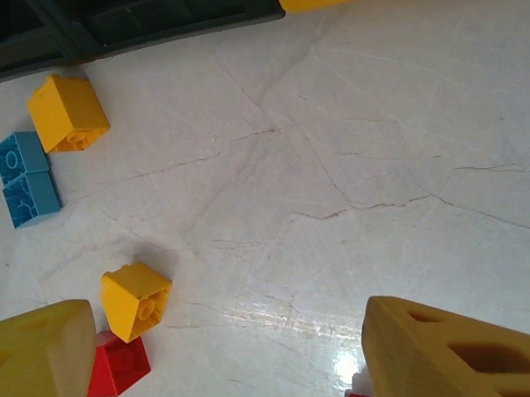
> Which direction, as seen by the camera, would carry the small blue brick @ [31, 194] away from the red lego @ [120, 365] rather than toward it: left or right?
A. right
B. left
B
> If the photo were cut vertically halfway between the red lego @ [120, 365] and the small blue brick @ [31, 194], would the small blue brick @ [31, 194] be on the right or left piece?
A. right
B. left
B
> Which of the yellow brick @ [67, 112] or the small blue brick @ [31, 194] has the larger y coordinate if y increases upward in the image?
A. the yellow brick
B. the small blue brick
A
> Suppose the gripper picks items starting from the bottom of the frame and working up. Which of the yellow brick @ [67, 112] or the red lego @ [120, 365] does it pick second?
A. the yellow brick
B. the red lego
A
